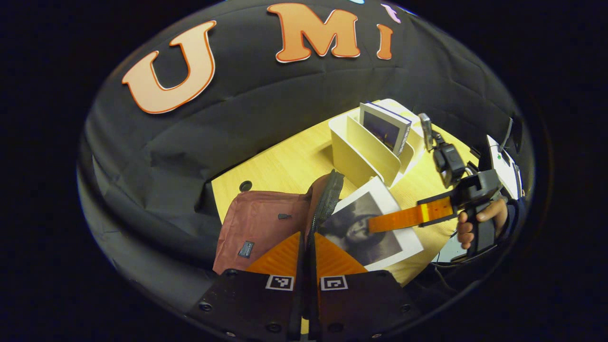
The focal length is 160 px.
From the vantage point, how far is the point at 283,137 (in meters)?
0.649

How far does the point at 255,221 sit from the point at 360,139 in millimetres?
418

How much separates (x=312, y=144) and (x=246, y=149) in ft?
0.931

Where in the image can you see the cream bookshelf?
(361,152)

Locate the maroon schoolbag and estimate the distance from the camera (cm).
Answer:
(259,223), 35.2 cm

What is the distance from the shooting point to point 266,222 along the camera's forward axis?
1.166ft

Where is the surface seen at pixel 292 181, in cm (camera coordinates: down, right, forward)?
(3.0, -3.8, 54.7)

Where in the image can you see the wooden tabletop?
(284,166)

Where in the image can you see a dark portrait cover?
(368, 228)

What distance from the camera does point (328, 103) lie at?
60.6 centimetres

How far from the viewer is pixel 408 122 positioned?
28.9 centimetres

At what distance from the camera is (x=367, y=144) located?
441 mm

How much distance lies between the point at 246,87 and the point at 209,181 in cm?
49.1

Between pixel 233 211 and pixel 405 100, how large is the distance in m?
1.421

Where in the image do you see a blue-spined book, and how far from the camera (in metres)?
(385, 128), 0.362 metres

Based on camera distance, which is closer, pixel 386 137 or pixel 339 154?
pixel 386 137

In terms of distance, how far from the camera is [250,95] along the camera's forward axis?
0.396 meters

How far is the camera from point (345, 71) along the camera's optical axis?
476mm

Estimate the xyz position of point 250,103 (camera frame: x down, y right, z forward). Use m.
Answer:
(-0.259, -0.171, 0.422)

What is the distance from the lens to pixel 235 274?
6.2 centimetres

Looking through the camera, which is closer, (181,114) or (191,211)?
(181,114)
